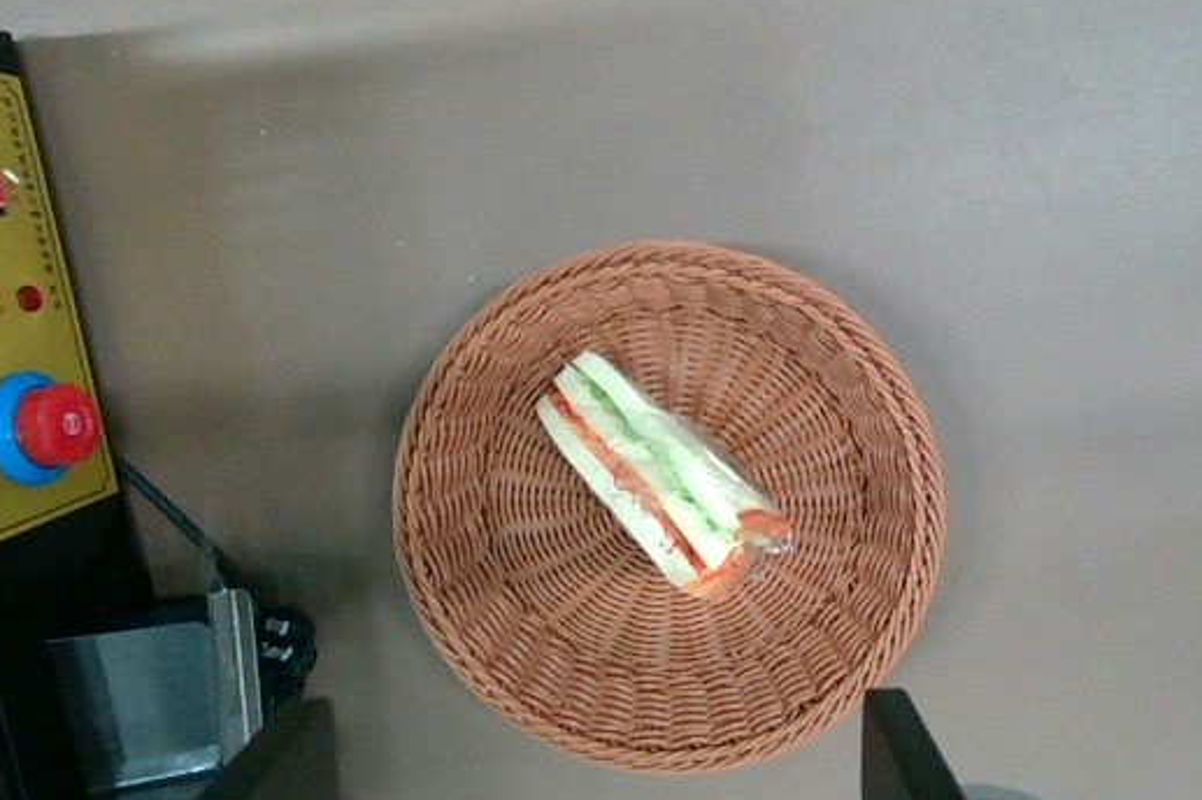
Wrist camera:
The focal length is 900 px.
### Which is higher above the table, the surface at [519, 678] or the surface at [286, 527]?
The surface at [519, 678].

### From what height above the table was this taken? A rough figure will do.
515mm.

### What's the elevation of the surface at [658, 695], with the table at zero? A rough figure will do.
23mm.

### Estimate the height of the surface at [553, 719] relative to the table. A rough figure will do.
47mm.

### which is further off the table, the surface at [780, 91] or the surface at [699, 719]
The surface at [699, 719].

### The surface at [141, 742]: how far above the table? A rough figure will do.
51mm.

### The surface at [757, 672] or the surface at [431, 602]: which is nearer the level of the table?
The surface at [757, 672].

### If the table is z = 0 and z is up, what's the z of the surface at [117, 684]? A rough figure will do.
59mm.

